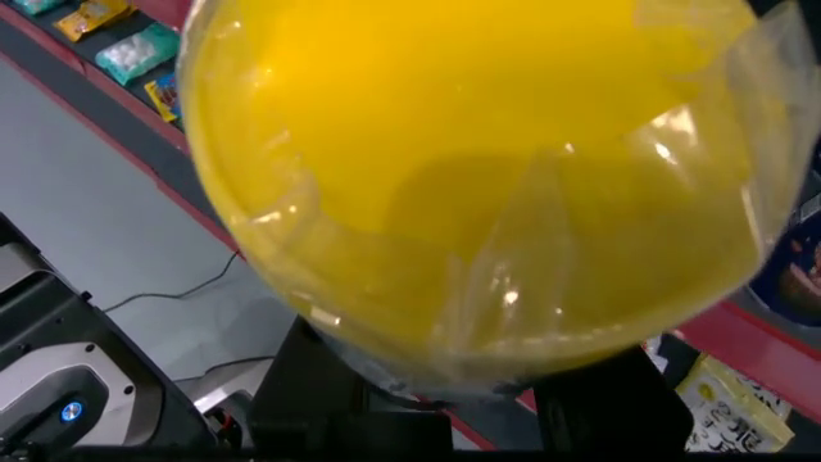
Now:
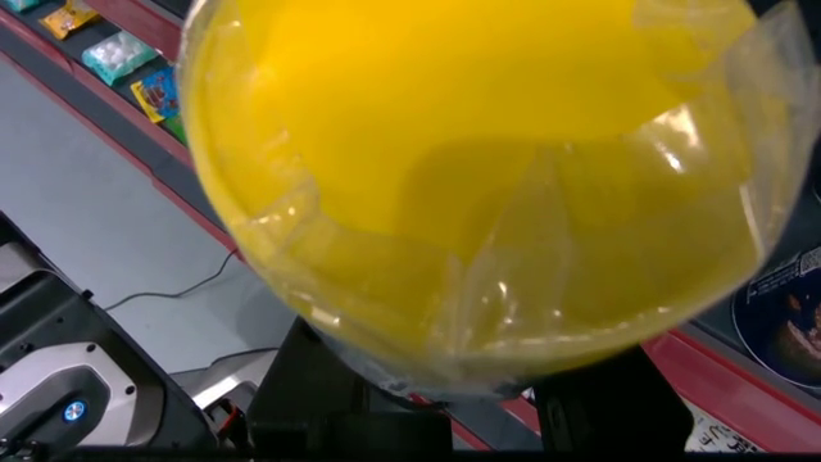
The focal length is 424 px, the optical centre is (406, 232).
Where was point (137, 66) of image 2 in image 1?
[151, 67]
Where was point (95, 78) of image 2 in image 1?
[109, 79]
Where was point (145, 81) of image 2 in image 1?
[159, 81]
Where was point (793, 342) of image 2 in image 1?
[795, 283]
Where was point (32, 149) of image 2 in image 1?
[35, 151]
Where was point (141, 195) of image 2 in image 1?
[144, 198]
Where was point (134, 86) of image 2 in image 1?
[147, 86]
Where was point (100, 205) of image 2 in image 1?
[103, 207]
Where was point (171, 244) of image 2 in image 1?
[173, 246]
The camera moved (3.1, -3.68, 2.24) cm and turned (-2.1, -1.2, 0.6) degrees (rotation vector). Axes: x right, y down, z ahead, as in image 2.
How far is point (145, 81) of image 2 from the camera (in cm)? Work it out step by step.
In image 1: (159, 81)
Lens distortion: small
With the camera's turn undone = (159, 81) rotated by (2.1, 1.2, -0.6) degrees = (166, 68)
Shift in x = 166 - 145 = 21 px
Pixels from centre = 166 - 406 = -240 px
Depth = (focal length * move right - pixels from centre * move ahead) / shift = (424 * 3.1 - (-240) * 2.24) / 21 = (1314.4 - (-537.6)) / 21 = 1852 / 21 = 88.2 cm
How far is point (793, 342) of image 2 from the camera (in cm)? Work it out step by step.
In image 1: (795, 283)
Lens distortion: small
With the camera's turn undone = (795, 283) rotated by (2.1, 1.2, -0.6) degrees = (811, 264)
Shift in y = 264 - 342 = -78 px
Pixels from centre = 264 - 232 = 32 px
Depth = (focal length * move down - pixels from centre * move ahead) / shift = (424 * (-3.68) - 32 * 2.24) / (-78) = (-1560.32 - 71.68) / (-78) = -1632 / (-78) = 20.9 cm
